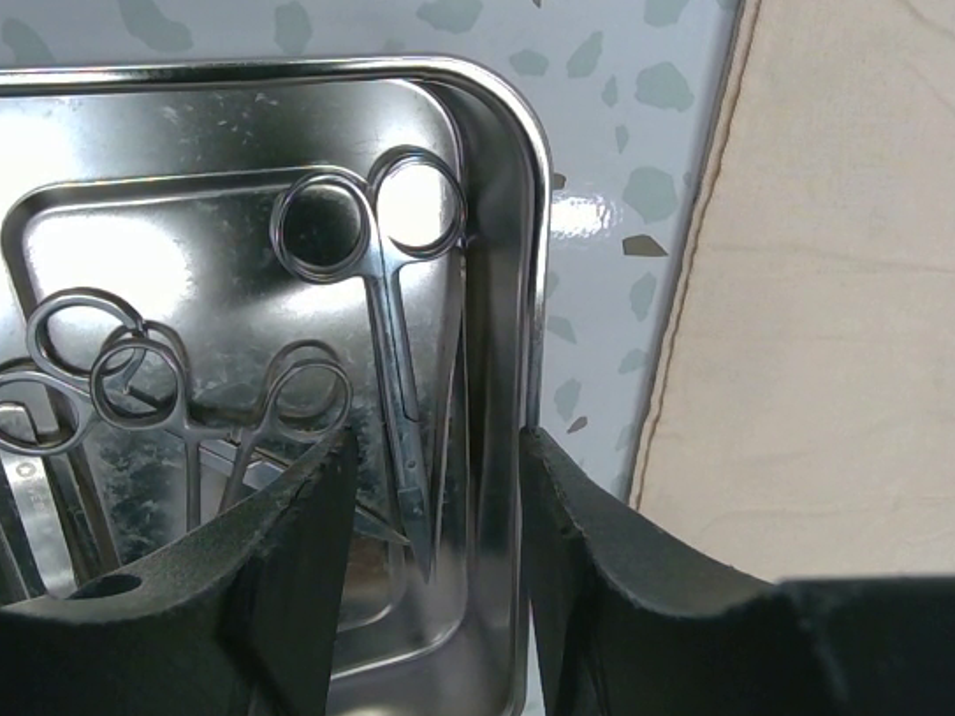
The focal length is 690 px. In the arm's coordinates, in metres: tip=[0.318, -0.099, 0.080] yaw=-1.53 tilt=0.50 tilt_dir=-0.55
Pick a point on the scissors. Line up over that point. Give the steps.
Scissors: pixel (379, 255)
Where the gripper would land: (384, 316)
Gap right in the image ≈ -0.001 m
Gap up in the image ≈ 0.019 m
Image right, in the arm's axes = (cos(yaw), sin(yaw)) = (cos(-1.53), sin(-1.53)) = (0.041, -0.999)
Image up, in the arm's axes = (-sin(yaw), cos(yaw)) = (0.999, 0.041)
Move = gap right × image right + gap up × image up = -0.001 × (0.041, -0.999) + 0.019 × (0.999, 0.041) = (0.019, 0.002) m
New position = tip + move = (0.318, -0.099) + (0.019, 0.002) = (0.337, -0.097) m
Length of the move = √(0.019² + 0.002²) = 0.019 m
Lined up to begin with (within 0.02 m)? 0.019 < 0.02, so yes
